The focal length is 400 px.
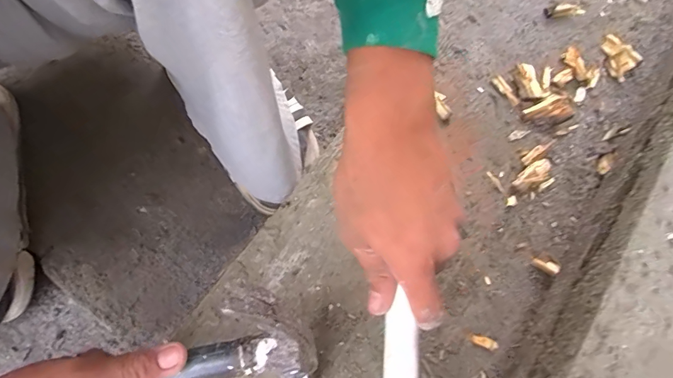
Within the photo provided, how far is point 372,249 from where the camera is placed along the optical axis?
0.277 metres

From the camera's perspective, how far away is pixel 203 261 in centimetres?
44.5

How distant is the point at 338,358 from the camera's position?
1.146 feet

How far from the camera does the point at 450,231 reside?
271 mm

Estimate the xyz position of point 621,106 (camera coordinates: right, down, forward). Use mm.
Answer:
(319, -93, 449)

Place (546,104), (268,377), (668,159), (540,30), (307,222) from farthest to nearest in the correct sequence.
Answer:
(540,30)
(546,104)
(307,222)
(268,377)
(668,159)

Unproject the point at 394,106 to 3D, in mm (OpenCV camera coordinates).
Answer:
(36, -51, 247)

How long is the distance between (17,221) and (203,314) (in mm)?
249

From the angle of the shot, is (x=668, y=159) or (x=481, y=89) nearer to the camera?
(x=668, y=159)

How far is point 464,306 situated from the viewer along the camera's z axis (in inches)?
14.49

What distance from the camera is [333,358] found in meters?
0.349

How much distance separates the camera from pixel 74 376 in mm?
251

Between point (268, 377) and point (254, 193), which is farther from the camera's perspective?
point (254, 193)

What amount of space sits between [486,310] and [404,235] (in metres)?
0.164

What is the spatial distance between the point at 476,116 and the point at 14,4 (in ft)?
1.423

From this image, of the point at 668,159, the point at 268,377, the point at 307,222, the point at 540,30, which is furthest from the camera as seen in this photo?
the point at 540,30

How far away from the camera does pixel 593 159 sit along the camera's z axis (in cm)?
42.1

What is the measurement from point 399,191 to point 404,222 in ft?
0.066

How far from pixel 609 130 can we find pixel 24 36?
0.579 meters

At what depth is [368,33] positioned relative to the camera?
24.6cm

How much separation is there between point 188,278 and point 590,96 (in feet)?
1.612

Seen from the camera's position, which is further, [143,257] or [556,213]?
[143,257]

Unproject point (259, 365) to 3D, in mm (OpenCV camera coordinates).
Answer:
(-55, 127, 288)
